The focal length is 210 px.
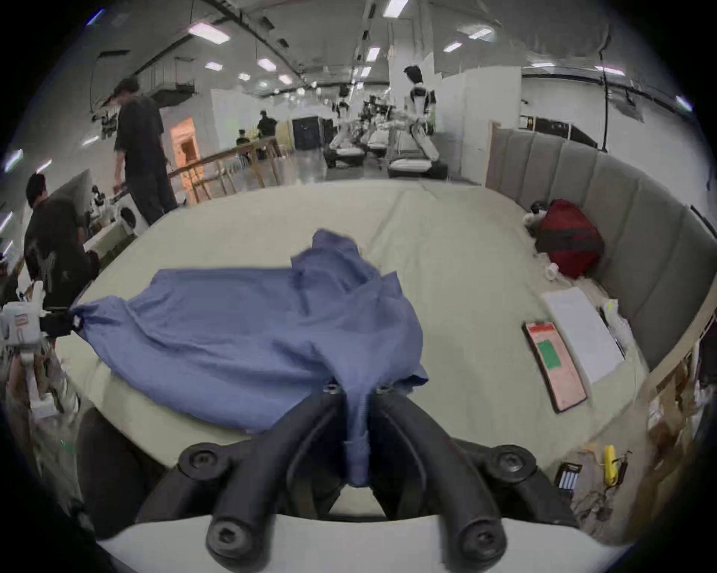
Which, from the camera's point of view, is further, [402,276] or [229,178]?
[229,178]

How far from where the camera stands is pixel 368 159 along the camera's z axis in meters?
3.987

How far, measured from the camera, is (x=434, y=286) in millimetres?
359

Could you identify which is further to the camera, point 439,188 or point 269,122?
point 269,122

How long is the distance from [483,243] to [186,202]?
471.1 centimetres

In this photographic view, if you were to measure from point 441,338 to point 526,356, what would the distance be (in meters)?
0.140

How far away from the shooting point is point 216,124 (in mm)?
4072

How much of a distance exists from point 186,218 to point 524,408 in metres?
1.349

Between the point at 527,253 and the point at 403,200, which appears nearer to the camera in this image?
the point at 527,253

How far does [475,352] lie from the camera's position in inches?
10.05

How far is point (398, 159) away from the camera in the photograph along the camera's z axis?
2191 millimetres

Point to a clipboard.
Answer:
(555,365)

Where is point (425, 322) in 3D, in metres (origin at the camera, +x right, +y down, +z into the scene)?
(0.099, 0.053, 0.301)

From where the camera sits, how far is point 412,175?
6.875 ft

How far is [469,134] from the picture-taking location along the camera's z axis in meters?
2.152

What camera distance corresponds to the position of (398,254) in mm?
437

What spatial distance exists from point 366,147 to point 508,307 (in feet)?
14.991

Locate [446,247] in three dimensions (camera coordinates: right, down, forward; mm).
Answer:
(201, -90, 454)
